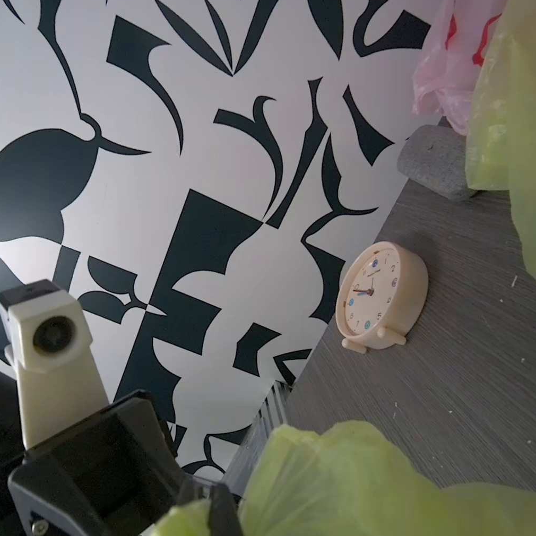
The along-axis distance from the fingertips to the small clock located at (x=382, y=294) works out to 12 in.
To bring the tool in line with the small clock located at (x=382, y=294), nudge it right.
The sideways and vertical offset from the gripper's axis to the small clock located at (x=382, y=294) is 8 in to the right and 4 in down.
